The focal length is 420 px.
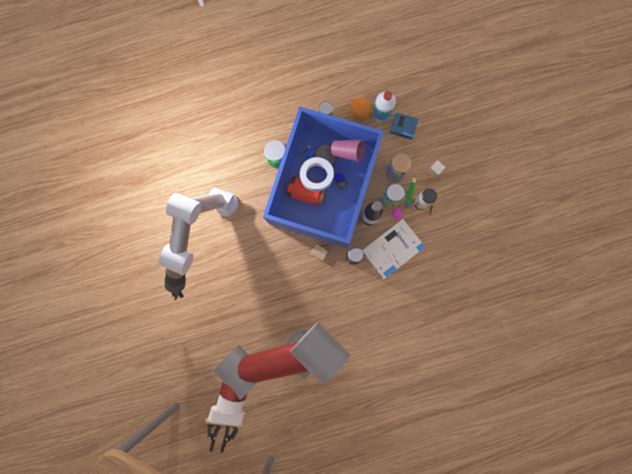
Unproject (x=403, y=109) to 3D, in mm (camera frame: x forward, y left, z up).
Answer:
(1589, -332, 486)

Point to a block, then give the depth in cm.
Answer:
(436, 168), 152.1 cm

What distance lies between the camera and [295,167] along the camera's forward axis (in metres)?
1.57

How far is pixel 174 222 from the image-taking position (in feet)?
3.80

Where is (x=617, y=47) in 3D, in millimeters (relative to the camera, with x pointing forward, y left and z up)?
(1603, -1158, 727)

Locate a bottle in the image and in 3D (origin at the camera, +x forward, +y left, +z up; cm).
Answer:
(372, 213), at (136.9, -18.5, 7.6)

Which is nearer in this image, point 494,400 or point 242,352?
point 242,352

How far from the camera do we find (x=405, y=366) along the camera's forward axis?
1479 millimetres

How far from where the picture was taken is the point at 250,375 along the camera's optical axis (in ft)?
3.59

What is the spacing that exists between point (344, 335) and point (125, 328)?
0.80 meters

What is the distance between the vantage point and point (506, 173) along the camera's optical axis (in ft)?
5.10

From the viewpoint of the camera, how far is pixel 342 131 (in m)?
1.49

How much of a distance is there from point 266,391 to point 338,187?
77.3 cm

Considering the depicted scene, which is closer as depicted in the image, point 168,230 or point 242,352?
point 242,352

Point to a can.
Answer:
(355,256)

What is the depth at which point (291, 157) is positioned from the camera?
150.9cm

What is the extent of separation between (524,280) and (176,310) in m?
1.26

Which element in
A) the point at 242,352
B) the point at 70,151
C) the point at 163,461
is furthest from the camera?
the point at 70,151

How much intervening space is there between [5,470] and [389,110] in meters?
1.85

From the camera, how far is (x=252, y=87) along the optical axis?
1610 mm
